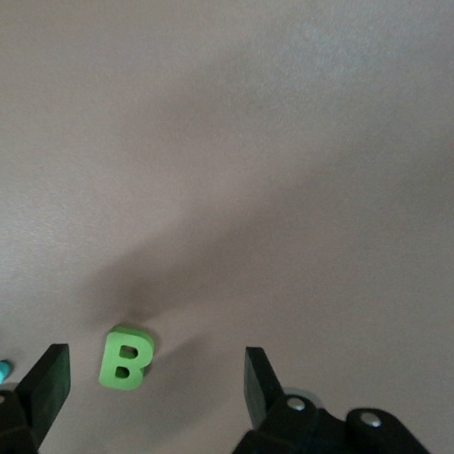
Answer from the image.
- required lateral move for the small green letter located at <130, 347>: left
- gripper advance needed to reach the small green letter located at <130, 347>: 3 cm
